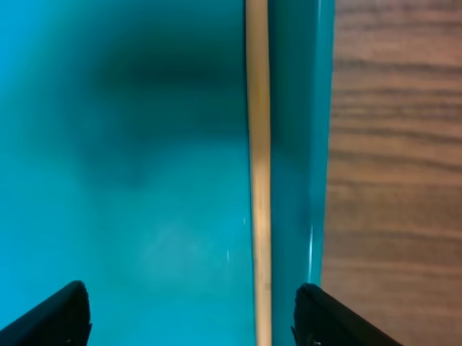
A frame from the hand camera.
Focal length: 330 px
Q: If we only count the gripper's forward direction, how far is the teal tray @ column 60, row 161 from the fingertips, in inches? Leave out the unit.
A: 1.7
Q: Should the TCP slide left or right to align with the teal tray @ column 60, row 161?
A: left
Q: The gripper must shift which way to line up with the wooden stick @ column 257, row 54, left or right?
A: right
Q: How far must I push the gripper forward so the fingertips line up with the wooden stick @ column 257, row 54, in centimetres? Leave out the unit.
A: 4.0
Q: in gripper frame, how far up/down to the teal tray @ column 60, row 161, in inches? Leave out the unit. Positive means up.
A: 1.0
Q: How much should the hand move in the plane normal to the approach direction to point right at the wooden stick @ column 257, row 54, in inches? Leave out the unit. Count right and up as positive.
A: 0.8, 2.5
